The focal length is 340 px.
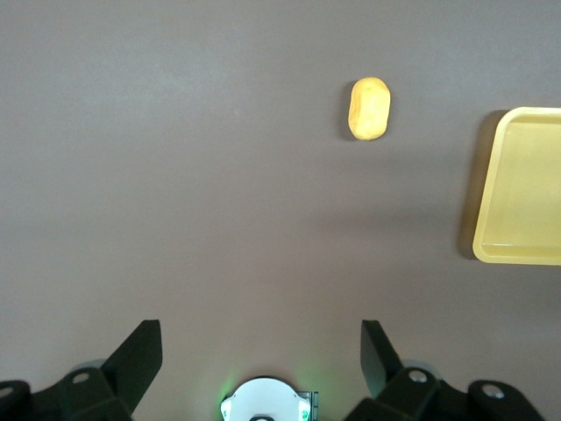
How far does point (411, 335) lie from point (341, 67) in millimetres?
502

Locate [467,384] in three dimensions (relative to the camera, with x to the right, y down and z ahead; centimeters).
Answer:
(36.9, 34.1, 67.3)

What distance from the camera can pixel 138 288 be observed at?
640mm

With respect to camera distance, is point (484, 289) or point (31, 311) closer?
point (484, 289)

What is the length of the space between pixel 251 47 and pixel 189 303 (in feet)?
1.51

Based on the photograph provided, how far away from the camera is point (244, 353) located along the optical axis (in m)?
0.67

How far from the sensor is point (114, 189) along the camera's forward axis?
0.59 metres

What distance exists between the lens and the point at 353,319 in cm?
64.3

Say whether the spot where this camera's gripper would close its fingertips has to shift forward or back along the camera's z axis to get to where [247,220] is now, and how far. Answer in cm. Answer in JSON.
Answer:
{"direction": "forward", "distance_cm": 43.2}

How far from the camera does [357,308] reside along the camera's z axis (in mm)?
637

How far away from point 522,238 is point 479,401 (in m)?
0.61

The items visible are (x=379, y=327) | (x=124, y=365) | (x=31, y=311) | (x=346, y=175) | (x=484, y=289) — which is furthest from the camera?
(x=31, y=311)

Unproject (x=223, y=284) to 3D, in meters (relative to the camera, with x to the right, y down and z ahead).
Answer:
(-0.112, 0.131, 0.632)

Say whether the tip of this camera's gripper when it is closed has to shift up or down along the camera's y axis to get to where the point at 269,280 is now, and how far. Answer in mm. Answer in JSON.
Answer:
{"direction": "down", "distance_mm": 59}

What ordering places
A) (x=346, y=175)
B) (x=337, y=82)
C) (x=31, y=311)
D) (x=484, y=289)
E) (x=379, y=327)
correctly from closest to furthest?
(x=379, y=327)
(x=337, y=82)
(x=346, y=175)
(x=484, y=289)
(x=31, y=311)

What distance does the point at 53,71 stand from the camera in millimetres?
538

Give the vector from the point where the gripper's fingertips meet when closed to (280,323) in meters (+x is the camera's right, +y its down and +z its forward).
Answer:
(0.004, 0.146, 0.486)

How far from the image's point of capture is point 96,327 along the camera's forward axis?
2.190ft

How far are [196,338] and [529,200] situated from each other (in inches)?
25.66

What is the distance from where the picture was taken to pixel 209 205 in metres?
0.59

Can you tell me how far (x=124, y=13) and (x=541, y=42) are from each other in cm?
62.8

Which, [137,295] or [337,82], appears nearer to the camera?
[337,82]

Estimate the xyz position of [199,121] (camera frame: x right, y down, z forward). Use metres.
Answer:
(-0.136, -0.151, 0.552)

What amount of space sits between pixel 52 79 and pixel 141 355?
0.59 m

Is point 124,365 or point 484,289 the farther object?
point 484,289

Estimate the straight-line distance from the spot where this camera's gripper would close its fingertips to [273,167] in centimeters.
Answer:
42.9

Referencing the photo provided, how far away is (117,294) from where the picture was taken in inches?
25.40
